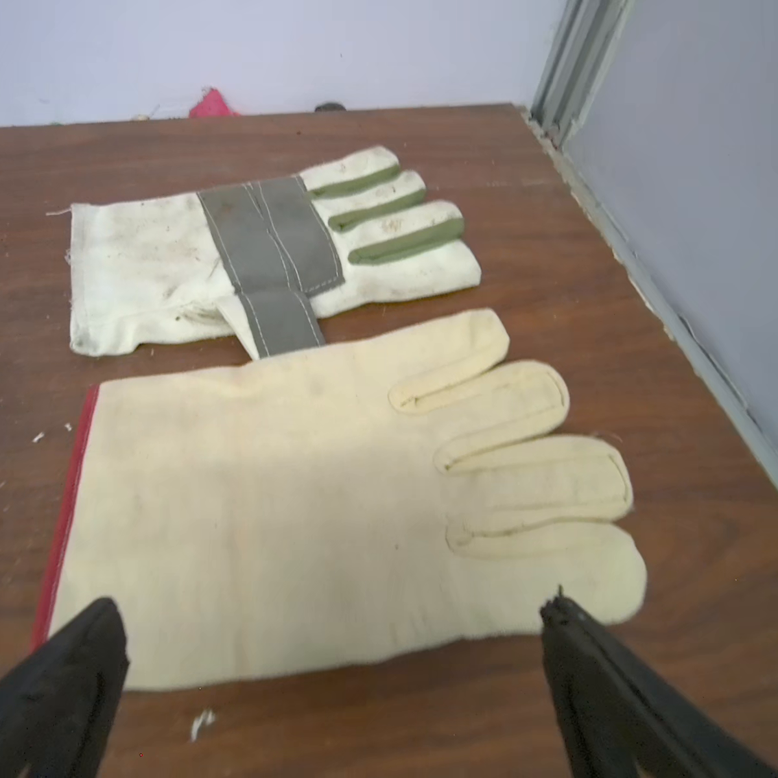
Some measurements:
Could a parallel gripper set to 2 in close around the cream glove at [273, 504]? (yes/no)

No

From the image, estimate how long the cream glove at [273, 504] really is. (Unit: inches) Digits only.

9.8

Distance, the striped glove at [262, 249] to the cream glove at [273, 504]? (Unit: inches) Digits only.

6.4

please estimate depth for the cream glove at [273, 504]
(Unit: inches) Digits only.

7.5

